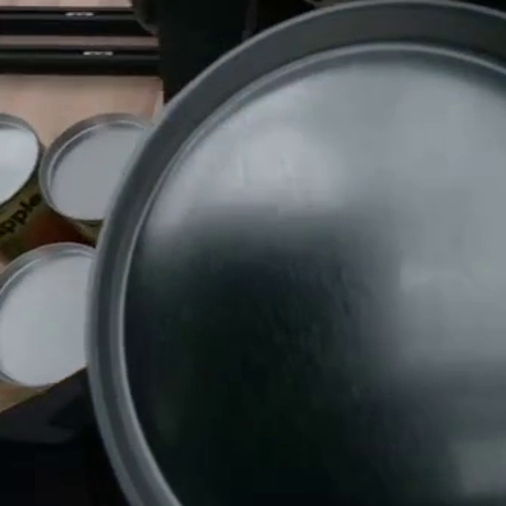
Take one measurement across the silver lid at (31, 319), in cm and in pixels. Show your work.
Physical size ≈ 6.3 cm
Opposite edges: (26, 384), (37, 250)
Size in the image = √((37 - 26)² + (384 - 250)²) = 134 px
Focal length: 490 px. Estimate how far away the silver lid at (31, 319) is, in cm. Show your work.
Depth = focal length · physical size / size in the image = 490 · 6.3 / 134 = 23.0 cm
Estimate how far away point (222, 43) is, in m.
0.10
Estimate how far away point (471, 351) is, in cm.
7.0
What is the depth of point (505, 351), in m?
0.07
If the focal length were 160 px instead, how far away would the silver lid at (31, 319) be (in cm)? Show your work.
Depth = focal length · physical size / size in the image = 160 · 6.3 / 134 = 7.5 cm
